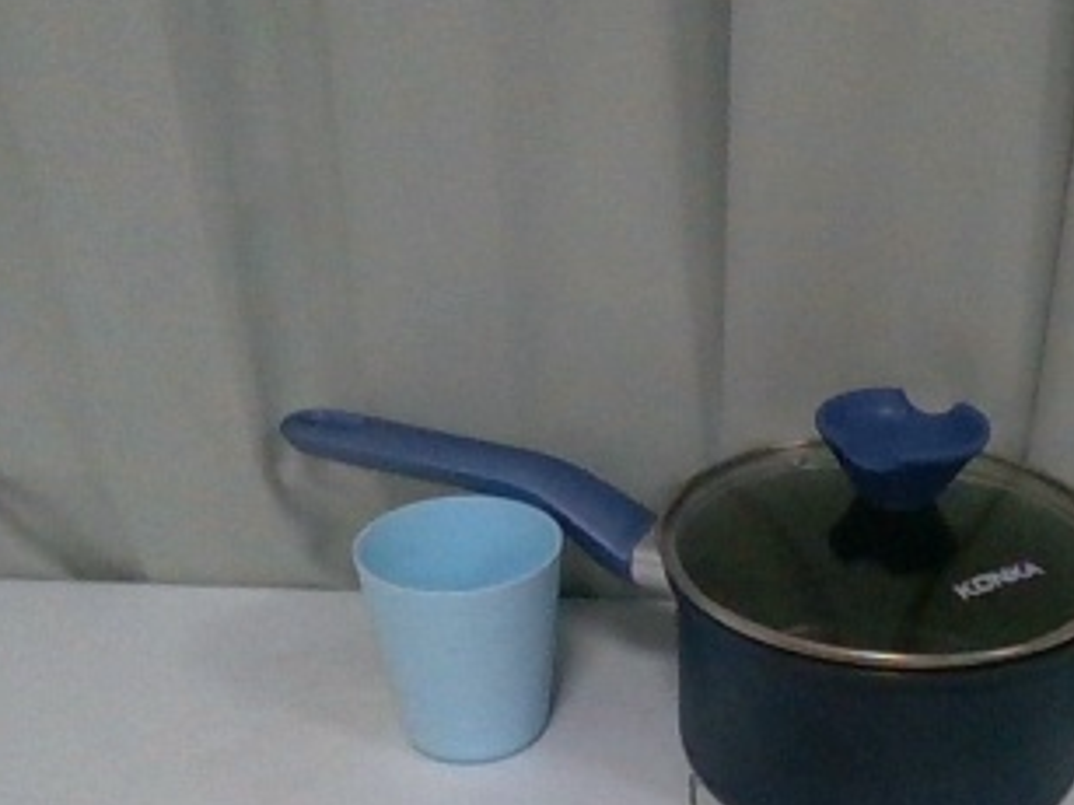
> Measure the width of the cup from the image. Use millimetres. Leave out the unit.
65
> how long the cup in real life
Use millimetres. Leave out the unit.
103
